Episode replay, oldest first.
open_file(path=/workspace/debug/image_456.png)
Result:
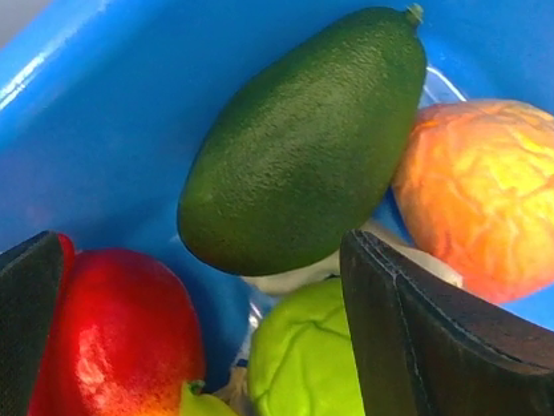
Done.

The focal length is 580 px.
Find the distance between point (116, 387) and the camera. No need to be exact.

About 18 centimetres.

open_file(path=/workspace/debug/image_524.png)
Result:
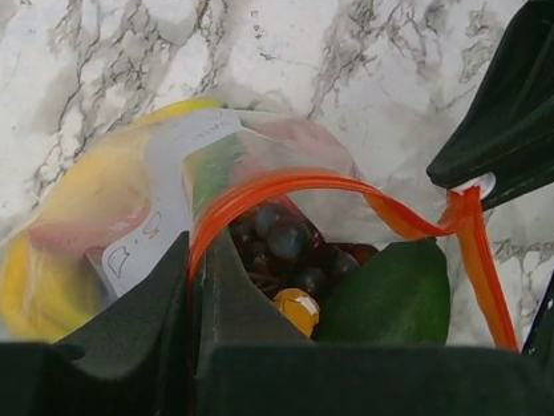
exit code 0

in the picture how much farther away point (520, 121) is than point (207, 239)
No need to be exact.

About 7 centimetres.

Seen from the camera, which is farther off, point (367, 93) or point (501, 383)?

Point (367, 93).

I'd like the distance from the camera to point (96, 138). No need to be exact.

About 38 centimetres.

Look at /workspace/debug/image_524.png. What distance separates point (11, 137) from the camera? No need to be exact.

About 37 centimetres.

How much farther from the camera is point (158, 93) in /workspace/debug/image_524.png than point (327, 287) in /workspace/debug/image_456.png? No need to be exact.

21 centimetres.

